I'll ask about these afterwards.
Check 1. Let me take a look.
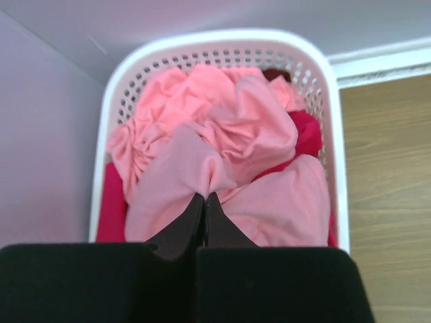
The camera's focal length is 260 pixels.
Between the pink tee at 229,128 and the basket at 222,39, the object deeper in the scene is the basket.
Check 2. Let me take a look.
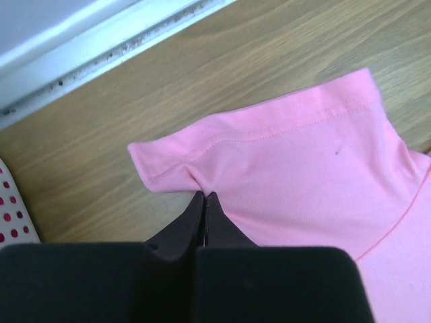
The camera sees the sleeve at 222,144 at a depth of 17.9 cm.
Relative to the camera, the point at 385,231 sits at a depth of 17.6 cm.
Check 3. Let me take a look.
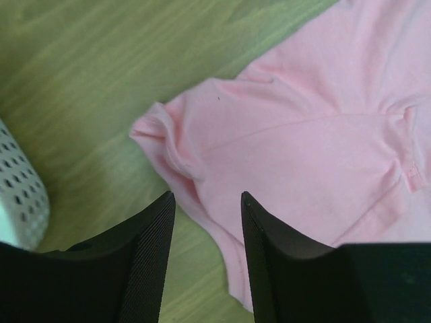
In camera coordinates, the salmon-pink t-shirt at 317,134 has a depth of 23.9 cm.
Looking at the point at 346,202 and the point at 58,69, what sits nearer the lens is the point at 58,69.
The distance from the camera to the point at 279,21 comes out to 21.8 cm.
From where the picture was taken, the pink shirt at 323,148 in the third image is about 24.1 cm away.
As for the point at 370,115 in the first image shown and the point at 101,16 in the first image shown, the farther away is the point at 370,115 in the first image shown.
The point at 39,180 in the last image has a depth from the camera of 20.3 cm.
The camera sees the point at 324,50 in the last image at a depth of 22.5 cm.
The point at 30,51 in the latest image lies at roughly 20.1 cm from the camera.
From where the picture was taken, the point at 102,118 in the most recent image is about 21.4 cm away.
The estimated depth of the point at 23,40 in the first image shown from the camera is 23.8 cm.
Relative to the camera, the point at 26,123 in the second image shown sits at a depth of 19.1 cm.
